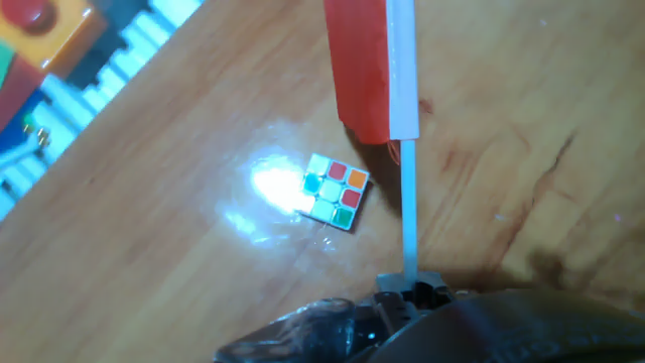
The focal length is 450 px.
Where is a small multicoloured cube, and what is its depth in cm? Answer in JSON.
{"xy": [335, 182], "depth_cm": 41.7}
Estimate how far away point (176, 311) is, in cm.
44.9
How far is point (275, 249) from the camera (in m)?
0.456
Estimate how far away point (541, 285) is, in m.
0.454
